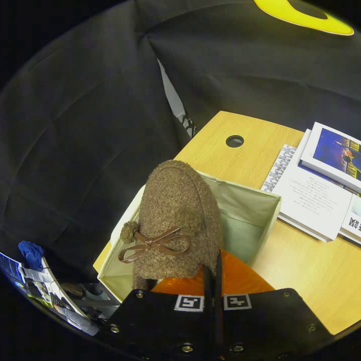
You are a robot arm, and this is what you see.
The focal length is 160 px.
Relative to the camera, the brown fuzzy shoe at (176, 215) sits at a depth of 124 mm.
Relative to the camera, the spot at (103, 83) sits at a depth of 488 mm.
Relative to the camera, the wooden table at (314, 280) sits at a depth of 190 mm.
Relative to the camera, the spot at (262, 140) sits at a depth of 448 mm.
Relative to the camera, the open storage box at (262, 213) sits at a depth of 241 mm.
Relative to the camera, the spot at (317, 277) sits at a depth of 190 mm.
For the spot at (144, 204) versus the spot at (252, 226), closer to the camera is the spot at (144, 204).
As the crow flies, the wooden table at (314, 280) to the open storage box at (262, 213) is 229 mm.
